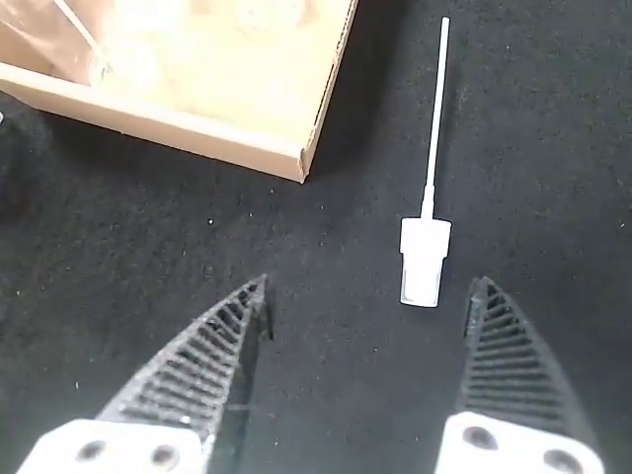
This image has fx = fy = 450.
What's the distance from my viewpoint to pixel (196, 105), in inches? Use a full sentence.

Seen from the camera, pixel (196, 105) lies at a depth of 9.4 in.

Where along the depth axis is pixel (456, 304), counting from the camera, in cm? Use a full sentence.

Seen from the camera, pixel (456, 304) lies at a depth of 22.1 cm.

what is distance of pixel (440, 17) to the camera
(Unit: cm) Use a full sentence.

In this image, the depth of pixel (440, 17) is roughly 23.7 cm.

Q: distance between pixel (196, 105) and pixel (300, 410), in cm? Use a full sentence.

The direct distance between pixel (196, 105) and pixel (300, 410) works out to 16.5 cm.

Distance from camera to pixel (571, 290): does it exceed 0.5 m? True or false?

False.

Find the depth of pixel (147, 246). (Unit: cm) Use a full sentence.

Relative to the camera, pixel (147, 246) sits at a depth of 23.2 cm.

